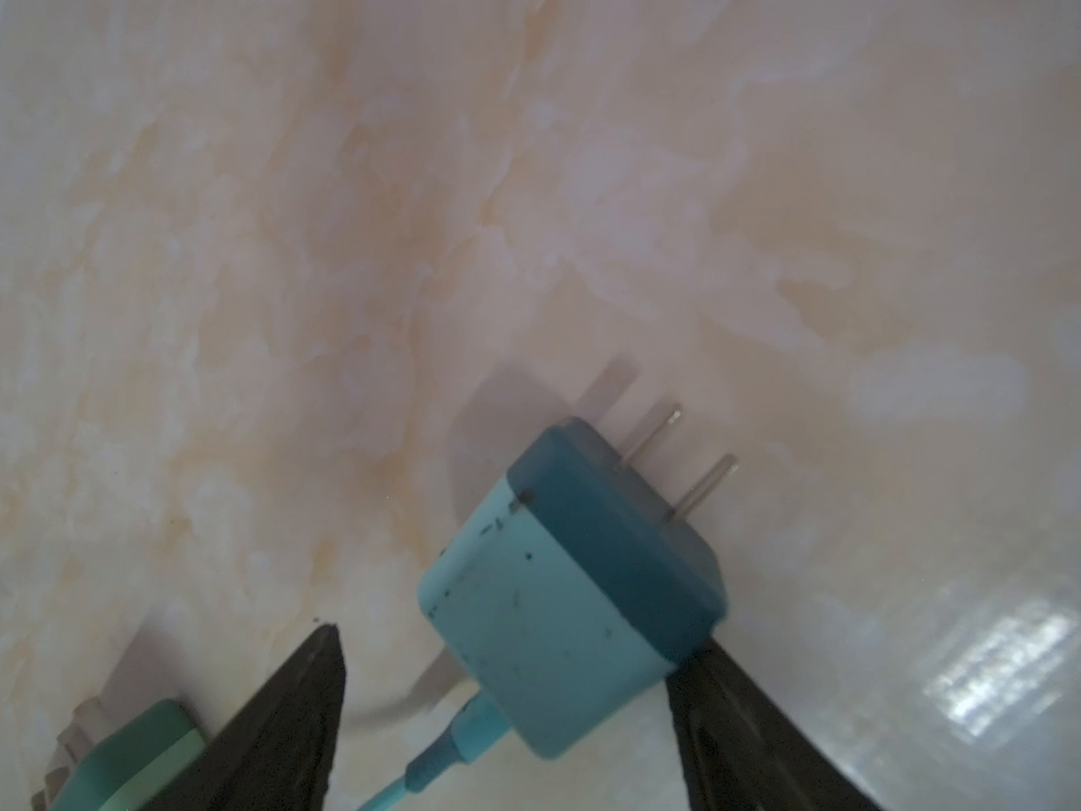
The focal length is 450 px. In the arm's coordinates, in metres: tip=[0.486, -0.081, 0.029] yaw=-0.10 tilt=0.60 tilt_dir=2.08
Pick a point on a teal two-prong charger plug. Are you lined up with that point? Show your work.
Teal two-prong charger plug: pixel (573, 589)
Spot straight below the gripper: (498, 644)
Gap right in the picture: about 0.018 m
Gap up in the picture: about 0.016 m
Picture right, in the arm's axes = (cos(yaw), sin(yaw)) = (cos(-0.10), sin(-0.10)) = (0.995, -0.100)
Picture up, in the arm's axes = (-sin(yaw), cos(yaw)) = (0.100, 0.995)
Move = gap right * picture right + gap up * picture up = 0.018 * (0.995, -0.100) + 0.016 * (0.100, 0.995) = (0.020, 0.014) m
Target = tip + move = (0.486, -0.081) + (0.020, 0.014) = (0.506, -0.067) m
Length of the move = sqrt(0.020^2 + 0.014^2) = 0.024 m
Lined up (within 0.02 m)? 0.024 >= 0.02, so no
